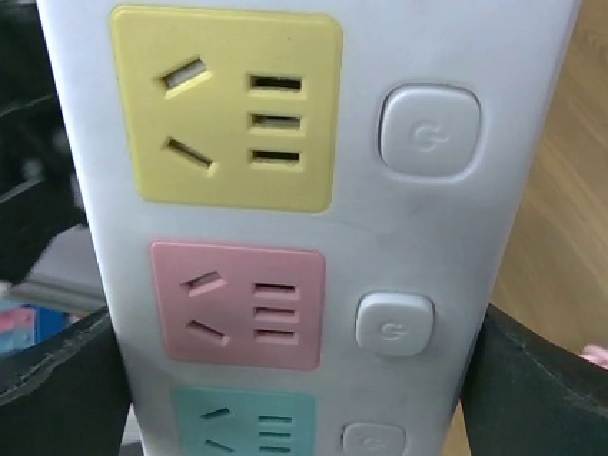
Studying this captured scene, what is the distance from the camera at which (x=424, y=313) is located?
0.349ft

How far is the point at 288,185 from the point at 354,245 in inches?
0.65

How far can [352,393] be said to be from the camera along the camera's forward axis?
0.121m

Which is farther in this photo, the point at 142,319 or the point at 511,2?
the point at 142,319

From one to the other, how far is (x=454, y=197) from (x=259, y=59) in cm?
3.9

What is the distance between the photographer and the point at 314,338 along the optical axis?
114 millimetres

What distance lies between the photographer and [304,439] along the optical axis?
0.430ft

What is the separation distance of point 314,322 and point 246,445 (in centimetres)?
4.3

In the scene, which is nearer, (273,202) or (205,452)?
(273,202)

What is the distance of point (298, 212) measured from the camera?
98mm

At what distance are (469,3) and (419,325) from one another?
0.192ft

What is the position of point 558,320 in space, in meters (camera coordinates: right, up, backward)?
(0.225, -0.082, -0.491)

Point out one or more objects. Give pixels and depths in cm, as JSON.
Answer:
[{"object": "strip", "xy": [286, 167], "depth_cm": 9.4}]

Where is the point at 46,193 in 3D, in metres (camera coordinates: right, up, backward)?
(-0.130, 0.017, -0.287)

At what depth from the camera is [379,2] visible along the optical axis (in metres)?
0.078

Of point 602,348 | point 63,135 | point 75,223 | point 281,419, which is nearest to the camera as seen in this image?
point 281,419

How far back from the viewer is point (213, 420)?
13.0cm

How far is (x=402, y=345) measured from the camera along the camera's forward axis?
111 millimetres
